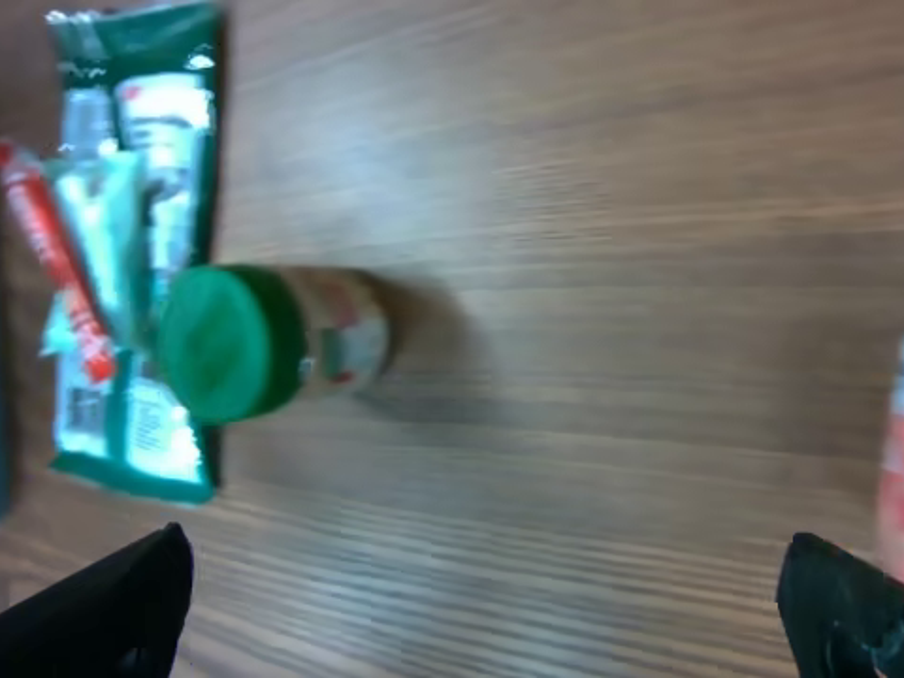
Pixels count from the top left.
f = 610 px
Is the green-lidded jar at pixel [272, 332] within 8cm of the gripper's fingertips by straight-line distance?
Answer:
no
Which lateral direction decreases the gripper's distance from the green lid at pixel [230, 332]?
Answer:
left
